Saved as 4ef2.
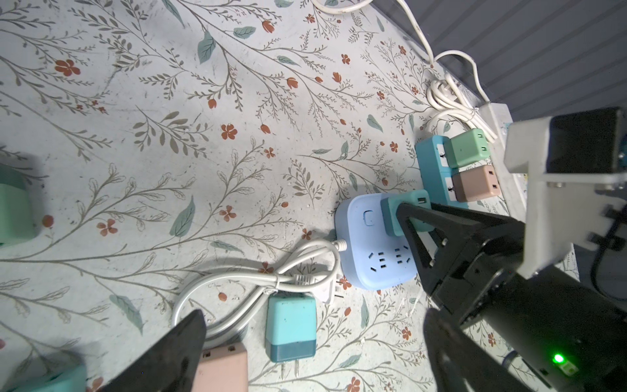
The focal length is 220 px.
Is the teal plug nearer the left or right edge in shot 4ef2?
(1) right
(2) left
1

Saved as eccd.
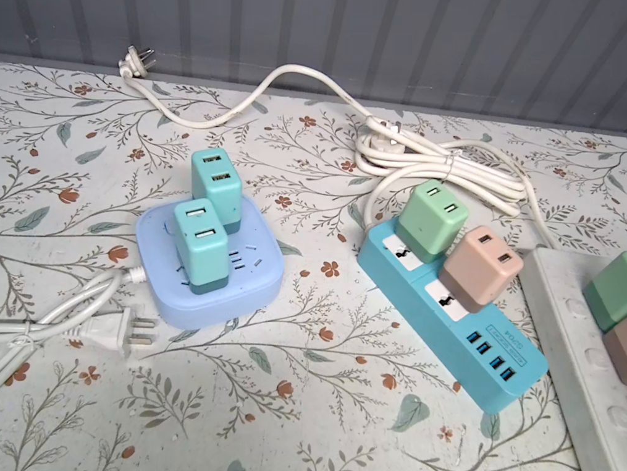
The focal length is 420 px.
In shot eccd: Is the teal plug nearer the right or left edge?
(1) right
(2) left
2

